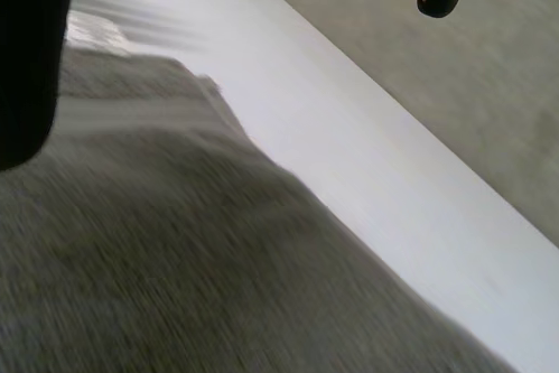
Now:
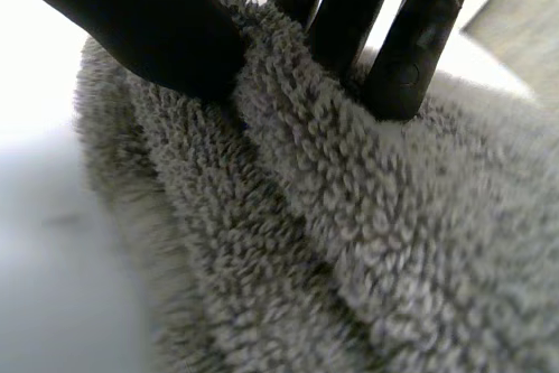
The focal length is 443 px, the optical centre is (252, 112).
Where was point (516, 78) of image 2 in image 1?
[301, 16]
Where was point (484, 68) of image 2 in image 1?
[265, 11]
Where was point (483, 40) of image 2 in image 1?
out of view
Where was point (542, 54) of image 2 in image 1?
out of view
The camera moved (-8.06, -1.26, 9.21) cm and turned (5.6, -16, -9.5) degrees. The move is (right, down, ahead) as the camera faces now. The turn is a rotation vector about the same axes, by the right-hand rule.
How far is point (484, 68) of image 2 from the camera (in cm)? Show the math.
Same point in image 1: (265, 11)
Lens distortion: small
With the camera's turn undone = (265, 11) rotated by (-5.6, 16, 9.5) degrees = (405, 66)
Disparity in x = 405 - 484 = -79 px
Pixels from centre = 405 - 252 = 153 px
Depth = (focal length × move right - pixels from centre × move ahead) / disparity = (443 × (-8.06) - 153 × 9.21) / (-79) = (-3570.58 - 1409.13) / (-79) = -4979.71 / (-79) = 63.0 cm
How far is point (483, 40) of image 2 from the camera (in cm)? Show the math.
Same point in image 1: out of view, so can't triangulate
Estimated depth ≈ 79.4 cm
